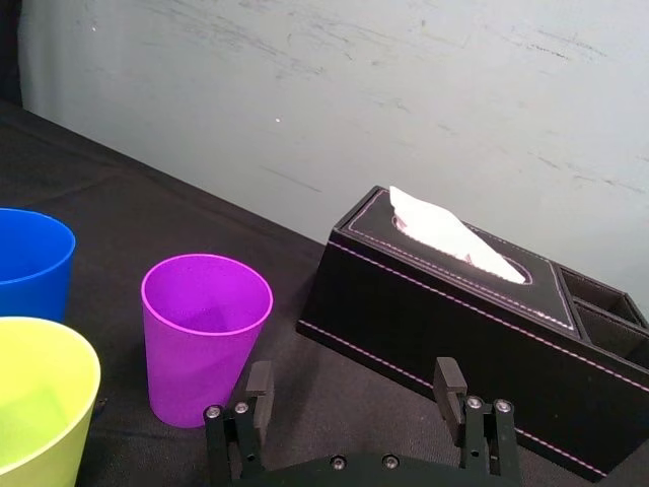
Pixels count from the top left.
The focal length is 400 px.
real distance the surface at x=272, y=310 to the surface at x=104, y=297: 12 cm
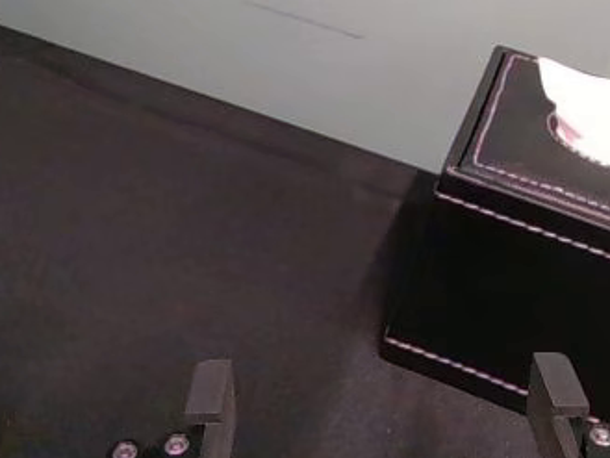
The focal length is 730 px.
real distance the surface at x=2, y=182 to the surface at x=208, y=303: 12 cm
